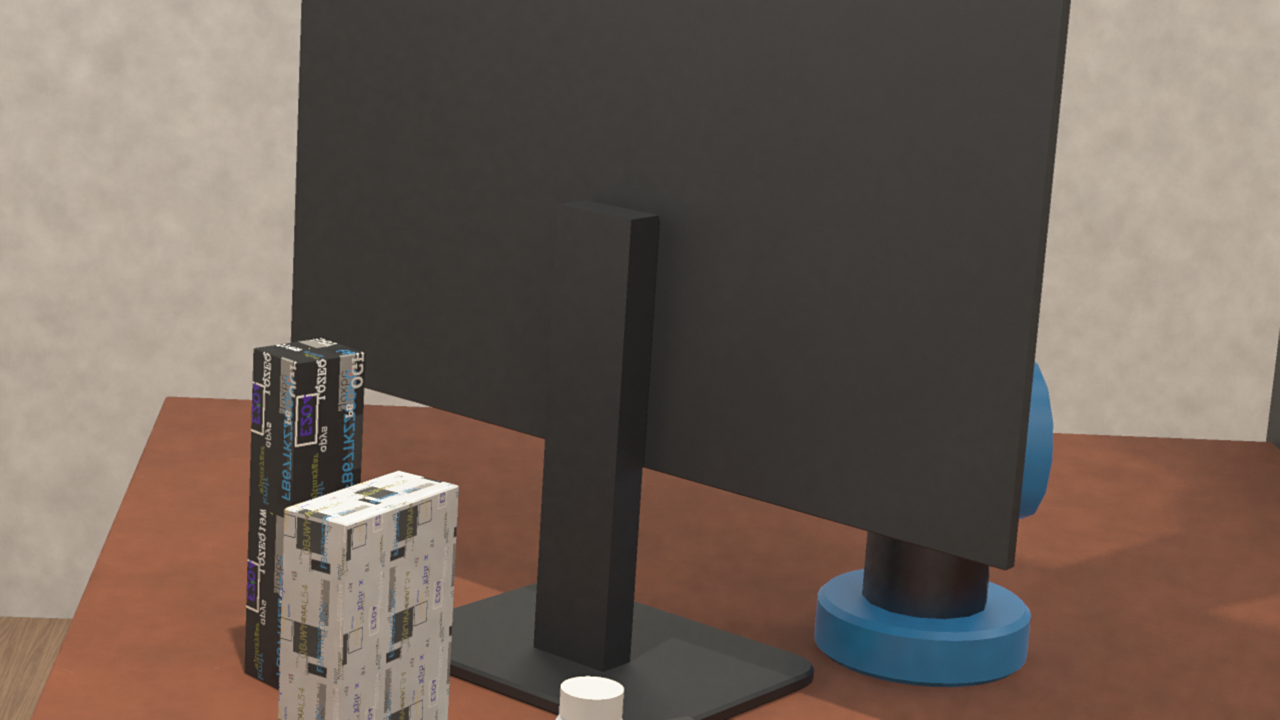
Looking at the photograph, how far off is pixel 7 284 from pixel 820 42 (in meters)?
2.418

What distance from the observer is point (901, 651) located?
1.540 metres

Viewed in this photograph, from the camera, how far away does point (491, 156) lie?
1543 mm

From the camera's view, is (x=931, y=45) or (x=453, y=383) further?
(x=453, y=383)

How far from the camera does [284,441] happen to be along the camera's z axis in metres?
1.440

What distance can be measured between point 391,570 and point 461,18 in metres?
0.425

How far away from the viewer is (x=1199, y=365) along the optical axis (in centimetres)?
375.2

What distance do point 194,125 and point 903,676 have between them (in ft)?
7.276

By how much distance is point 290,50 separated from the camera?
3542 millimetres

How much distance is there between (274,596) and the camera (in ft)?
4.805

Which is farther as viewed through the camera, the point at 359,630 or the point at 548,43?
the point at 548,43

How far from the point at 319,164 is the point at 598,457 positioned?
0.298 meters

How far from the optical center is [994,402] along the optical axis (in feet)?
4.394

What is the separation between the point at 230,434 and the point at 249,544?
0.532m

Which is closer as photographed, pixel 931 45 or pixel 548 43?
pixel 931 45

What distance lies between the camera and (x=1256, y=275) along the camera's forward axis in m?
3.727

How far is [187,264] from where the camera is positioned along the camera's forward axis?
3.601 meters

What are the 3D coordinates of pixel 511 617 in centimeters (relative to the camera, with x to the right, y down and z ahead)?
(-8.0, 16.0, 159.1)

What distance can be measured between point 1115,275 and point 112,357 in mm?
1439

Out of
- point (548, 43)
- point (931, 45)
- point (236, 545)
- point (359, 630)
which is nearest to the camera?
point (359, 630)

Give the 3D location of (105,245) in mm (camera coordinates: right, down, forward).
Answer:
(-746, -160, 3586)

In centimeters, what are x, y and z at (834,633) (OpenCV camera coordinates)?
(11.9, 16.7, 156.9)

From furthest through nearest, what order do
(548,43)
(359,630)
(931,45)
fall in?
(548,43)
(931,45)
(359,630)
